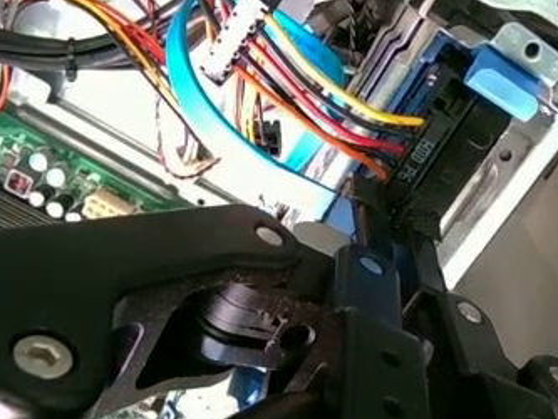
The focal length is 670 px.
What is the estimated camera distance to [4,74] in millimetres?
299

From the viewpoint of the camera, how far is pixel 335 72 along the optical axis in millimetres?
210

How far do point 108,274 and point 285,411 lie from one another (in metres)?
0.029

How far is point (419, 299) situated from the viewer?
0.412ft

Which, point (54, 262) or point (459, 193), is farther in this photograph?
point (459, 193)

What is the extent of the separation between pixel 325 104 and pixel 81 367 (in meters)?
0.097

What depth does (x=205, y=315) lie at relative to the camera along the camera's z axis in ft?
0.358

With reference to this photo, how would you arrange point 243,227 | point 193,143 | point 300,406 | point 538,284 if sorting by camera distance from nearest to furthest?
point 300,406 → point 243,227 → point 538,284 → point 193,143

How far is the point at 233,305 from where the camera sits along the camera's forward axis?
108 millimetres

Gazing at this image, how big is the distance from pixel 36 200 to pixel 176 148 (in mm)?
69

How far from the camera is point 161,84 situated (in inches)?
9.36

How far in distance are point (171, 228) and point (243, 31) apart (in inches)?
2.24

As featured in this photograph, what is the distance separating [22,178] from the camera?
1.047 ft

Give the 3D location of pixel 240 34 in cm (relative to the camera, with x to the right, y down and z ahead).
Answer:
(-0.8, -3.6, 14.4)

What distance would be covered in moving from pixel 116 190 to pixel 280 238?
22.1 centimetres

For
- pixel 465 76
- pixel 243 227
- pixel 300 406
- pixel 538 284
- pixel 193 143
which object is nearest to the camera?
pixel 300 406

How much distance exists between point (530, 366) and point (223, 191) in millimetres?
229

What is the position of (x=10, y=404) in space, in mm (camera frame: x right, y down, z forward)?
(-26, 19, 66)

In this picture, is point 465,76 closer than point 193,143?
Yes

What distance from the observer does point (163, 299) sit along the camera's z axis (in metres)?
0.095

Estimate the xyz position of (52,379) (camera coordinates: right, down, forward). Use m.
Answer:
(-0.023, 0.018, 0.070)

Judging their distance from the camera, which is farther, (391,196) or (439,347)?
(391,196)

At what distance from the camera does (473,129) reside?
6.23 inches
